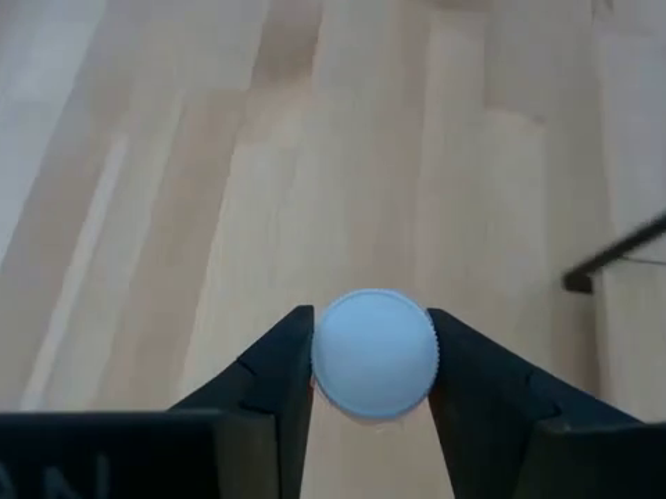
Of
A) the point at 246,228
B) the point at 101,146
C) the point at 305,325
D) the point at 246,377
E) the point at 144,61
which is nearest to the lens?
the point at 246,377

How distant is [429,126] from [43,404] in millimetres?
328

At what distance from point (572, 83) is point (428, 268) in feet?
0.676

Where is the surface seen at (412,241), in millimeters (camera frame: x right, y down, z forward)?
(56, -5, 317)

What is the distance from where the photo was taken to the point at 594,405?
2.44 inches

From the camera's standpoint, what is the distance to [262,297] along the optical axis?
30.2 centimetres

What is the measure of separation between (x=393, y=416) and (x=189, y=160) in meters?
0.295

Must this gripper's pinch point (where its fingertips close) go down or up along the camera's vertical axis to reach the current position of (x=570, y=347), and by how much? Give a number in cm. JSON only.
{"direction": "down", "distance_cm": 4.4}

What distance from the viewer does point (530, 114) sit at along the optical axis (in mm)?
356

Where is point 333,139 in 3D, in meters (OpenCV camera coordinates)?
(0.000, -0.084, 0.345)

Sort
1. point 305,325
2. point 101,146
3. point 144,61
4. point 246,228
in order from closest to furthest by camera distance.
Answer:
point 305,325
point 246,228
point 101,146
point 144,61

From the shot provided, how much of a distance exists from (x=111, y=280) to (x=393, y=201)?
204 millimetres

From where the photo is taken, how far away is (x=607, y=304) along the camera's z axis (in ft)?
0.848

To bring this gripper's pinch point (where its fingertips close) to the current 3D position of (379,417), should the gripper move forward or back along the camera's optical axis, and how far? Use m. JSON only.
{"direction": "back", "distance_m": 0.022}

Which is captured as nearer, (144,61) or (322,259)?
(322,259)

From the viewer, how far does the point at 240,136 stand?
13.59 inches

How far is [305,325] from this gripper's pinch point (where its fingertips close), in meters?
0.023

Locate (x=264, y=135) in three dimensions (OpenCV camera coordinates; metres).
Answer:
(-0.053, -0.088, 0.346)

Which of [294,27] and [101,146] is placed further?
[294,27]

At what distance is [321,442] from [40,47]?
38.5 cm

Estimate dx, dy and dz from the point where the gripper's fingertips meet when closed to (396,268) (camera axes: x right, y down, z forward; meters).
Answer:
(0.033, -0.007, 0.201)

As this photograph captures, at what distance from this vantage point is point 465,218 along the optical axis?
0.324m

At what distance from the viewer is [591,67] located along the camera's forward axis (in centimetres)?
37.3

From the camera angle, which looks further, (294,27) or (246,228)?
(294,27)

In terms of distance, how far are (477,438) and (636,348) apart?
0.227 metres

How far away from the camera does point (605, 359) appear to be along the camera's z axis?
0.252 m

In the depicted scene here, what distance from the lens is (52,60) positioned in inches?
14.50
